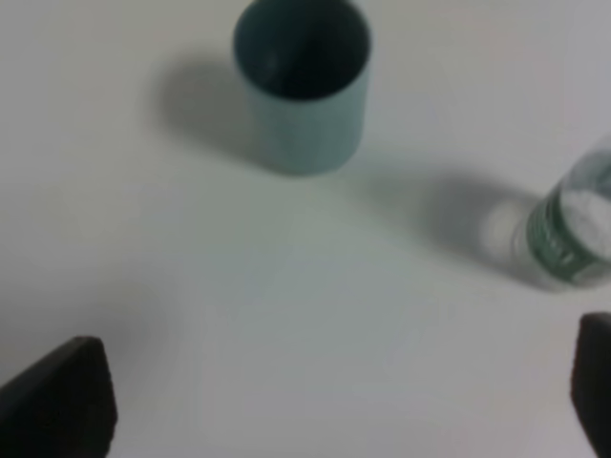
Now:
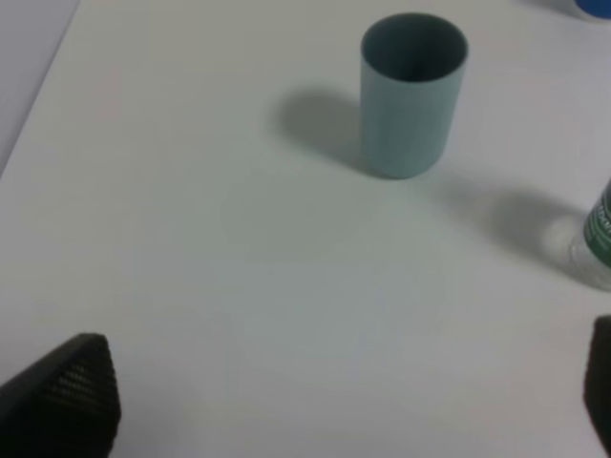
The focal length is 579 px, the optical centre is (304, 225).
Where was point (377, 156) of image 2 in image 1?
[282, 158]
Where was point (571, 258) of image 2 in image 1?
[513, 254]
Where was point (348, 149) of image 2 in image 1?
[249, 140]
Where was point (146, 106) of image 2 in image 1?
out of view
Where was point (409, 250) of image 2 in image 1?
[333, 273]
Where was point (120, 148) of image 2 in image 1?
out of view
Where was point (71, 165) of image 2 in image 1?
out of view
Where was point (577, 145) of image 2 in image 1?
[513, 96]
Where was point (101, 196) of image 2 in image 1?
out of view
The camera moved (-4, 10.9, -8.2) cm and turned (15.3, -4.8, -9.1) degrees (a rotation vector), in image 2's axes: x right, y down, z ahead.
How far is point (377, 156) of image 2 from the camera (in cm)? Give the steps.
Match in image 1: (282, 158)
Lens distortion: small
With the camera's turn undone = (282, 158) rotated by (-15.3, 4.8, 9.1) degrees = (329, 314)
Shift in y = 314 − 156 = 158 px
Pixels from centre = 314 − 225 = 89 px
Depth = (focal length × move down − pixels from centre × move ahead) / shift = (579 × 10.9 − 89 × (-8.2)) / 158 = (6311.1 − (-729.8)) / 158 = 7040.9 / 158 = 44.6 cm
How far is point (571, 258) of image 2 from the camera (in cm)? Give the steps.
Match in image 1: (513, 254)
Lens distortion: small
With the camera's turn undone = (513, 254) rotated by (-15.3, 4.8, 9.1) degrees = (563, 460)
Shift in y = 460 − 258 = 202 px
Pixels from centre = 460 − 225 = 235 px
Depth = (focal length × move down − pixels from centre × move ahead) / shift = (579 × 10.9 − 235 × (-8.2)) / 202 = (6311.1 − (-1927)) / 202 = 8238.1 / 202 = 40.8 cm
